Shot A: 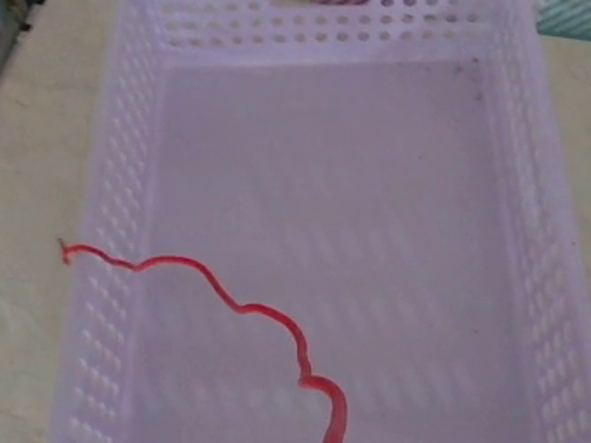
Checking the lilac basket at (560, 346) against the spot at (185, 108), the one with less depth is the lilac basket at (560, 346).
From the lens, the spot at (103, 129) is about 388 mm away.
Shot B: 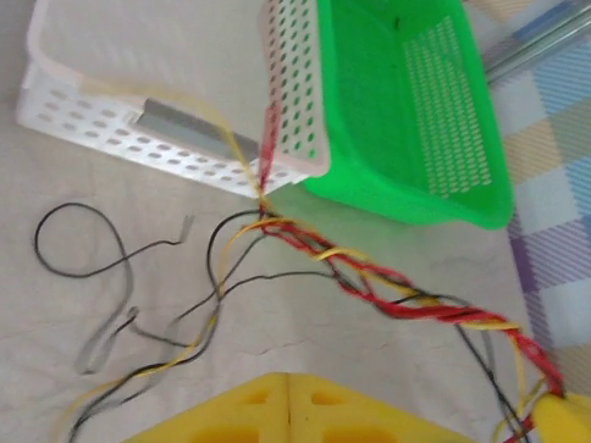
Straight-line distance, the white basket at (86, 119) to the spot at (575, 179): 698 mm.
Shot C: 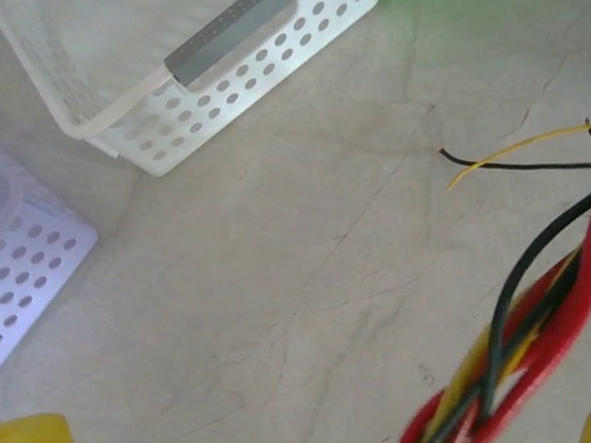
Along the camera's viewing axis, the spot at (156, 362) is 307 mm out.
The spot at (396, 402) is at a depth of 260 mm.
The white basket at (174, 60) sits 266 mm from the camera.
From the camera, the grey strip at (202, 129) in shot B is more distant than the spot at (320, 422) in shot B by 218 mm.
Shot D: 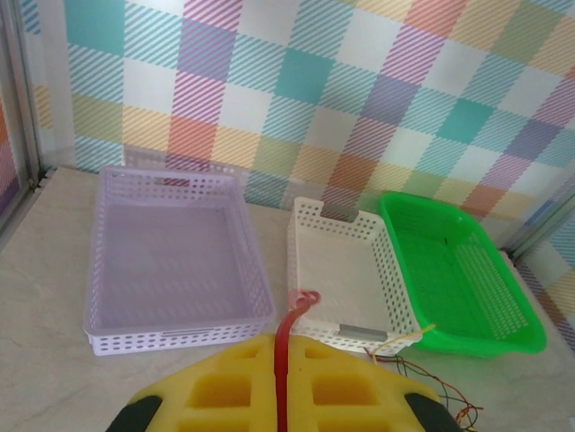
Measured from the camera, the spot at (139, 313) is 554 mm away.
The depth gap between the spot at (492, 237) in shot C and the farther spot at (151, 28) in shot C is 117 mm.
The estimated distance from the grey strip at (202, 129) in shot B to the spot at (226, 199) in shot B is 107 mm.
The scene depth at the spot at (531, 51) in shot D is 665 mm.
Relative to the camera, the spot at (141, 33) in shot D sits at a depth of 588 mm.
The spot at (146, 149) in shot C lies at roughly 311 mm from the camera.
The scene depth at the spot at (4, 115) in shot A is 503 mm.
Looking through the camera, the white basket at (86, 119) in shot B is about 289 mm away.
